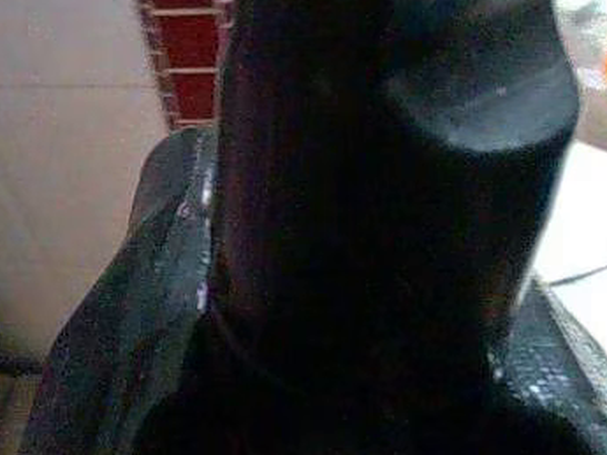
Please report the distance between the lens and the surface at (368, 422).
about 61 mm

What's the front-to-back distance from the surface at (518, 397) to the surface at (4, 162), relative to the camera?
about 579 mm

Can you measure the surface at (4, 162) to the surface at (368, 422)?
about 646 mm

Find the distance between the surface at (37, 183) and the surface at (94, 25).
about 212 mm

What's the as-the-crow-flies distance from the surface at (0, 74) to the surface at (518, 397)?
about 573 mm

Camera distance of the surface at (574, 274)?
about 1005 mm

